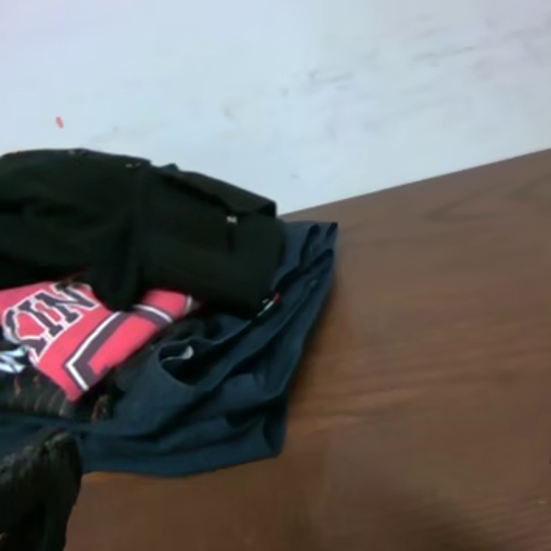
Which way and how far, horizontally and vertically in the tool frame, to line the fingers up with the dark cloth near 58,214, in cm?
Shift 15.2 centimetres to the left and 2.7 centimetres down.
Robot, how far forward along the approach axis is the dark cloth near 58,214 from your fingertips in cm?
I'd say 20.6 centimetres.
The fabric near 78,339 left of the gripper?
yes
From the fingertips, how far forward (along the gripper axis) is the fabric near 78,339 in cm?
16.8 centimetres along the approach axis.
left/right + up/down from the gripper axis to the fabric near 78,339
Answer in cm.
To center the fabric near 78,339 on the tool axis, the gripper moves 13.6 centimetres to the left and 8.7 centimetres down.
